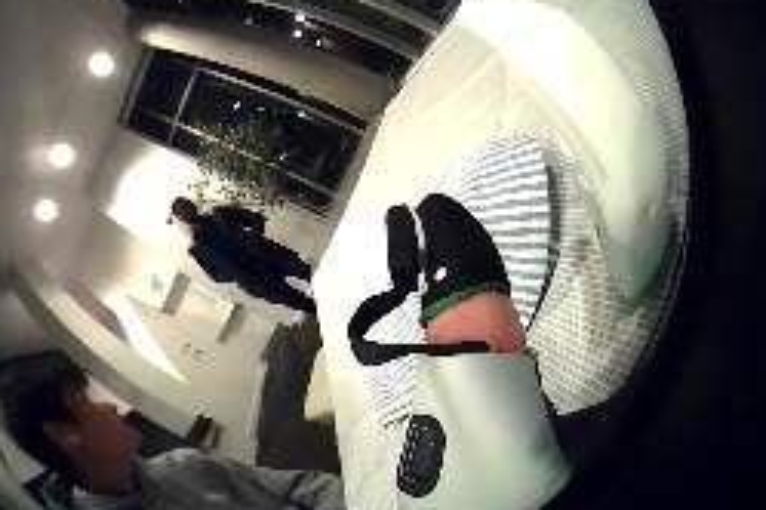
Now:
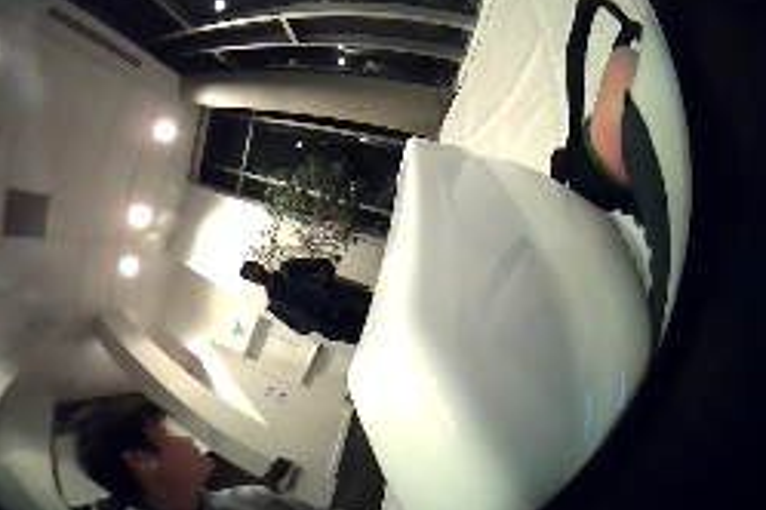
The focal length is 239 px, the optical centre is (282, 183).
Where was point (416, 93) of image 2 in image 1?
[363, 78]
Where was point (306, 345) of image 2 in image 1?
[223, 303]
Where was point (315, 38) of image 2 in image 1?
[281, 1]
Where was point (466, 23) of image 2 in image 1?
[430, 27]
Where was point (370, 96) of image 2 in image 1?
[318, 70]
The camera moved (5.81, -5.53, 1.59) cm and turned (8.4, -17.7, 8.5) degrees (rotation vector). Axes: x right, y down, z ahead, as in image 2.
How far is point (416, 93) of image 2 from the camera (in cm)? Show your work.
In image 1: (363, 78)
Lens distortion: too large to triangulate
Depth ≈ 199.0 cm
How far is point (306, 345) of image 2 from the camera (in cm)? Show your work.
In image 1: (223, 303)
Lens distortion: too large to triangulate
Depth ≈ 267.1 cm
